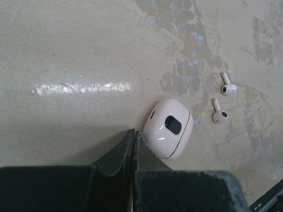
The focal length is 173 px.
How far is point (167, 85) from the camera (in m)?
0.179
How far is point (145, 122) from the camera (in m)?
0.161
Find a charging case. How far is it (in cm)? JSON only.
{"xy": [168, 127], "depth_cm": 14.5}
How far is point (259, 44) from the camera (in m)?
0.295
